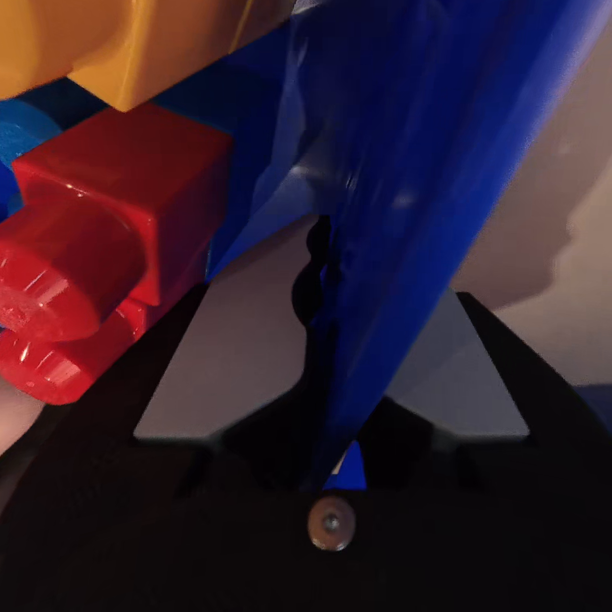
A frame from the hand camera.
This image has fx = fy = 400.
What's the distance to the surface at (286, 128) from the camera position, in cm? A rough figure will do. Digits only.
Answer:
14
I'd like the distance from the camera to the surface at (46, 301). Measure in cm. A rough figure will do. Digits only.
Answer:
8
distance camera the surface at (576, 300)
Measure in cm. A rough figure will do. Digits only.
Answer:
15
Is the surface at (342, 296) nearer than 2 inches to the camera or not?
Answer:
No
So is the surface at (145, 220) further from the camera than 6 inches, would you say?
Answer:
No
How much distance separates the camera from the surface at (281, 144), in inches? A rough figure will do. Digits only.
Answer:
6
